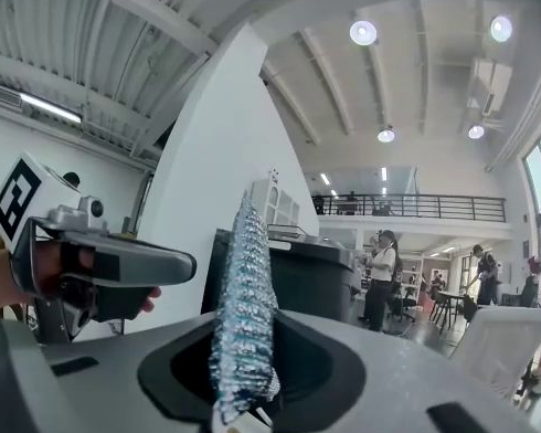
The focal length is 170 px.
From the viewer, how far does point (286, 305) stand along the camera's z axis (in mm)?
501

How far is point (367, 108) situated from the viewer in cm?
433.4

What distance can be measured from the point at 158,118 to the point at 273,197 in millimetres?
1885

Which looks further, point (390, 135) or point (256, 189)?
point (390, 135)

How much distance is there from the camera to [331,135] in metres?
5.95

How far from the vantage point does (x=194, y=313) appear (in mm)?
525

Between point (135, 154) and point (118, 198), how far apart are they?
3.566 ft

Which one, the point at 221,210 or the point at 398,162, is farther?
the point at 398,162

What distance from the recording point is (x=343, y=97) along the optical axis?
422.3 centimetres

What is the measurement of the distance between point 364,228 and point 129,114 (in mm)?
6582

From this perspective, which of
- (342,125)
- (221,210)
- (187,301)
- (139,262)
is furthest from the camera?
(342,125)

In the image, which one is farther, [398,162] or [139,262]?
[398,162]

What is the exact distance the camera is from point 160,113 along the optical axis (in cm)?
165.8

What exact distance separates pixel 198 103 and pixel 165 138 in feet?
7.76

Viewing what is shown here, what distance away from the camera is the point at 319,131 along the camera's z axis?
19.647ft

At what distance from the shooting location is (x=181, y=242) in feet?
1.64

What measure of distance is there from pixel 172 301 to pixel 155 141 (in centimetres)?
285.6

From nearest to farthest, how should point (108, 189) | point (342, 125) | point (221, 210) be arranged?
1. point (221, 210)
2. point (108, 189)
3. point (342, 125)

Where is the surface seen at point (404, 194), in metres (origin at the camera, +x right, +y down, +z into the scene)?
(4.434, -0.761, 4.750)

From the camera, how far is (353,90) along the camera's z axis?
12.709 feet

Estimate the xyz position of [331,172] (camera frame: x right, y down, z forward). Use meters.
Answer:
(2.400, -1.712, 6.303)

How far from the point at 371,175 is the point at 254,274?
6.75 meters

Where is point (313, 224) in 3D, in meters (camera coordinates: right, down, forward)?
(1.000, 0.188, 3.859)
